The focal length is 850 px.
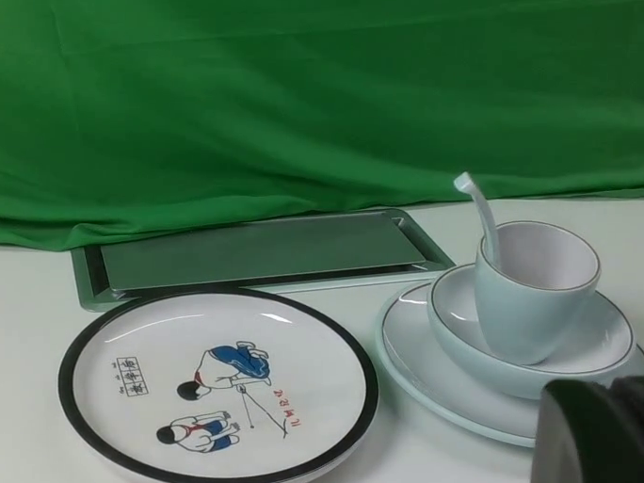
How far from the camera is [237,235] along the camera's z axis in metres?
0.70

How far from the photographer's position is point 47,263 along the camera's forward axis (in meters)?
0.64

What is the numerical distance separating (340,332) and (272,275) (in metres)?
0.11

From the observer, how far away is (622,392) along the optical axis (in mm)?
112

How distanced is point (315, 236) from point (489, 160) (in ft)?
0.63

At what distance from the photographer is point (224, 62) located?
662 mm

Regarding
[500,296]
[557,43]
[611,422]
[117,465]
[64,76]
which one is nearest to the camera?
[611,422]

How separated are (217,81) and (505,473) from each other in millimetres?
362

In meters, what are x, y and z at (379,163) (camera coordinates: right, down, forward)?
(0.051, -0.069, 0.755)

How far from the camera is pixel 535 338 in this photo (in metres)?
0.55

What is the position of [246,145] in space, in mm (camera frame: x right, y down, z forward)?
(-63, -80, 699)

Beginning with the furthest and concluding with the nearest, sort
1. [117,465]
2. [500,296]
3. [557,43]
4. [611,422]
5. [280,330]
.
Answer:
[557,43]
[280,330]
[500,296]
[117,465]
[611,422]

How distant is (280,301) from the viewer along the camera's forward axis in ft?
1.91

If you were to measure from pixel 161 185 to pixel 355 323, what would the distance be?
0.673 feet

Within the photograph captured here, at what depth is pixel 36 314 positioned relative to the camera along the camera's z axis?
57.9 centimetres

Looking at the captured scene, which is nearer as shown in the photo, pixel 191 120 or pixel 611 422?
pixel 611 422

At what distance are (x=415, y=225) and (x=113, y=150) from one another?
0.27 m

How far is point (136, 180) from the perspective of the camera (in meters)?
0.68

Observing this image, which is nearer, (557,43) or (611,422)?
(611,422)

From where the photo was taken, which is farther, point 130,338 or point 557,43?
point 557,43

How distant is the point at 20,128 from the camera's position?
63.4 cm

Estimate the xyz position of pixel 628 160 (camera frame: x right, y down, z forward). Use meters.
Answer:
(0.299, -0.080, 0.850)

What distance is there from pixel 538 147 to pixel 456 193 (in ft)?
0.29
